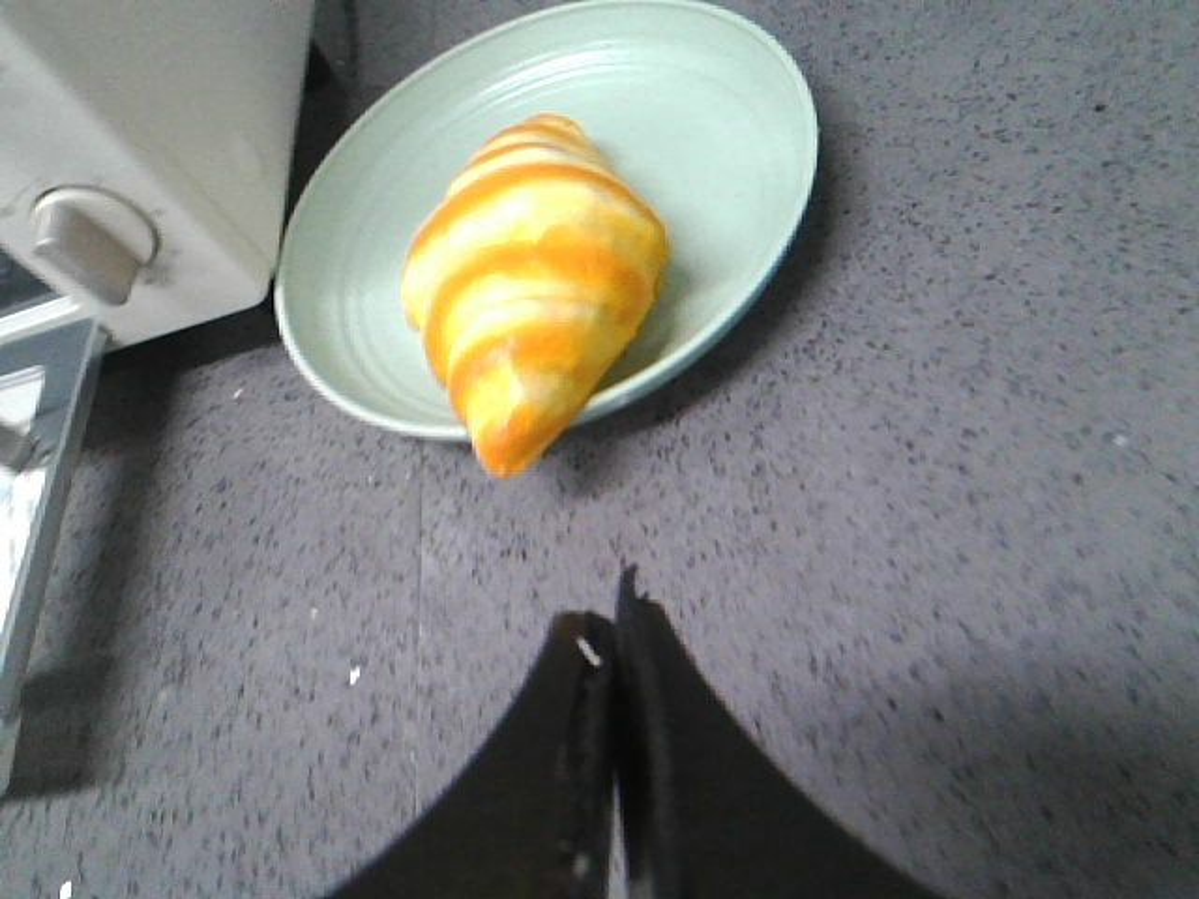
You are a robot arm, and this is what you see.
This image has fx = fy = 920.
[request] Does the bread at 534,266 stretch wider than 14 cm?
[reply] No.
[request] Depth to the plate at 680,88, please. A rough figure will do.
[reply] From the viewpoint of this photo, the plate at 680,88 is 34 cm away.
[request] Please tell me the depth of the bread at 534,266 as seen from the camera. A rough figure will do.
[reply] The bread at 534,266 appears at a camera distance of 25 cm.
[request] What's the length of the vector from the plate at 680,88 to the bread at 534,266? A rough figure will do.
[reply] A string stretched from the plate at 680,88 to the bread at 534,266 would measure 13 cm.
